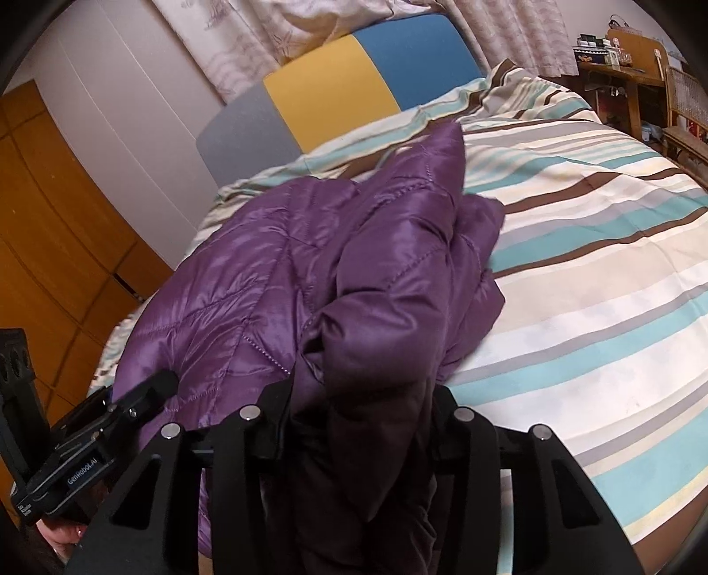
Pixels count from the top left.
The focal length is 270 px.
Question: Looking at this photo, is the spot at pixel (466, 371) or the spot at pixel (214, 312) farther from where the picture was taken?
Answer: The spot at pixel (466, 371)

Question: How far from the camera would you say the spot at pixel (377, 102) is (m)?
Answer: About 0.767m

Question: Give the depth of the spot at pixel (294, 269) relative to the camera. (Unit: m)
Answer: About 0.147m

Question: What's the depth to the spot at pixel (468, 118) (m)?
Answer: About 0.628m

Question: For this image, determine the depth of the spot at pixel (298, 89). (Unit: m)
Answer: About 0.745m

